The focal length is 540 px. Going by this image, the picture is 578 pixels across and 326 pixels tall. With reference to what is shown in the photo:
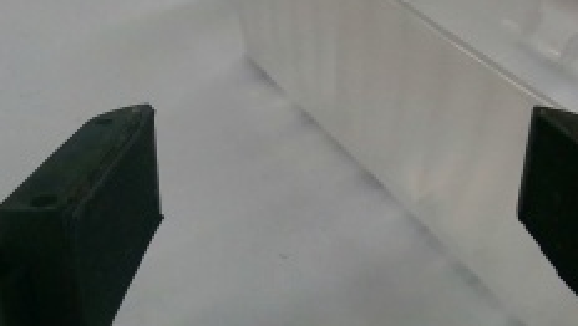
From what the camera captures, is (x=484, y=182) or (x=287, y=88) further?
(x=287, y=88)

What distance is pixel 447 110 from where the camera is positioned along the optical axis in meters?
0.153

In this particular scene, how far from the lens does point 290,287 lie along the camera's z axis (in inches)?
7.64

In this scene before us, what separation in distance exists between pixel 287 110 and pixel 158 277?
0.094 metres

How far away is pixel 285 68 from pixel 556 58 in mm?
140

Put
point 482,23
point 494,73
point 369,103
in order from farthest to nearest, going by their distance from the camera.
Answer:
point 482,23
point 369,103
point 494,73

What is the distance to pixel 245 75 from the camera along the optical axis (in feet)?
0.861

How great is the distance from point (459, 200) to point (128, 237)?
0.118m

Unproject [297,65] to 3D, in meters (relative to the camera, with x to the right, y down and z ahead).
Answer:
(0.004, -0.041, 0.223)

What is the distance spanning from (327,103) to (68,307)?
158 millimetres

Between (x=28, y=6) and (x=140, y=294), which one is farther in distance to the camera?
(x=28, y=6)

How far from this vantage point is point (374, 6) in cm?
15.5

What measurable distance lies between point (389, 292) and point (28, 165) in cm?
15.5

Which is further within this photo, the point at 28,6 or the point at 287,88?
the point at 28,6

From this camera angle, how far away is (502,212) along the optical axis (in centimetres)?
15.8

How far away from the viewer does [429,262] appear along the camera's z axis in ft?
0.655

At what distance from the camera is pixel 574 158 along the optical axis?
8.7cm

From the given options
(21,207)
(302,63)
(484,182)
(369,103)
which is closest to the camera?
(21,207)

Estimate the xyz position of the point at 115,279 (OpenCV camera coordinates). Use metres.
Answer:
(-0.026, 0.017, 0.083)

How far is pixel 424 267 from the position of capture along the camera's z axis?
19.8 centimetres

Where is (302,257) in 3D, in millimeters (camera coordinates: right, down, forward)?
(5, 34, 201)

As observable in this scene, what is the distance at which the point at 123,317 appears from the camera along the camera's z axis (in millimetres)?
188

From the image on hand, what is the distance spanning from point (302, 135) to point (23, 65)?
0.148 meters
